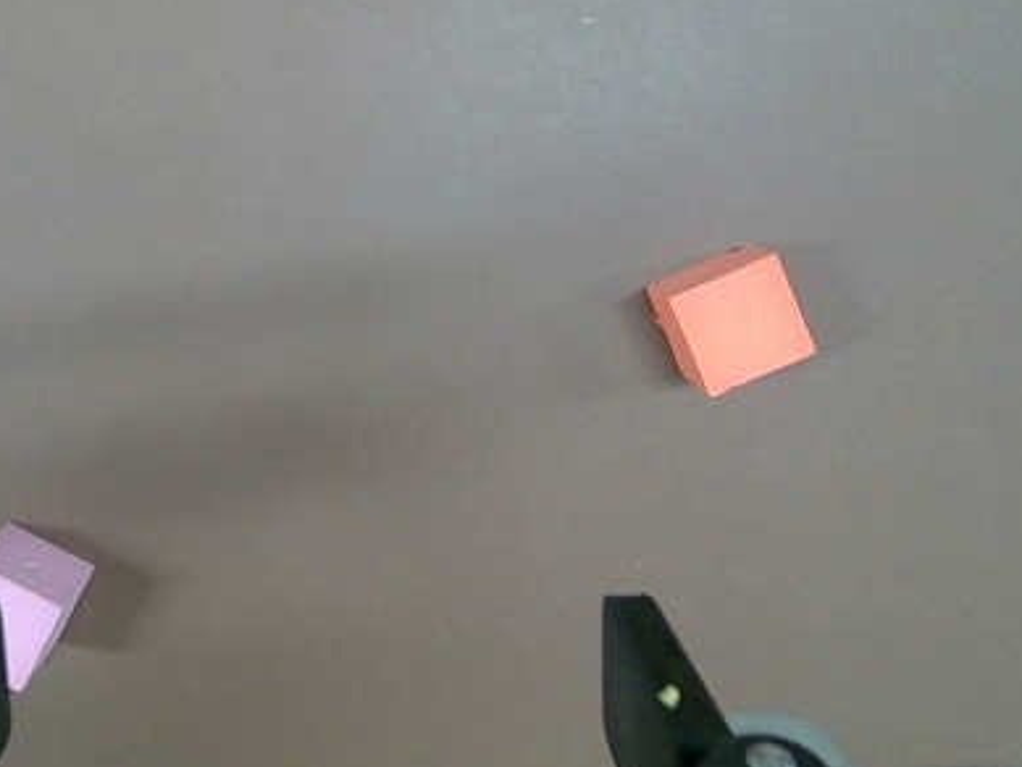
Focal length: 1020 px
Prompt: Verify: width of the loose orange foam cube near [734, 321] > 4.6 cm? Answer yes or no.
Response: Yes

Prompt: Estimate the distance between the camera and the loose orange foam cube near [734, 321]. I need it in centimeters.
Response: In camera coordinates, the loose orange foam cube near [734, 321] has a depth of 53.9 cm.

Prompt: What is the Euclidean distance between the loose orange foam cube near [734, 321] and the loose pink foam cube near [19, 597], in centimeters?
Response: The estimated distance from the loose pink foam cube near [19, 597] to the loose orange foam cube near [734, 321] is 42.6 cm.

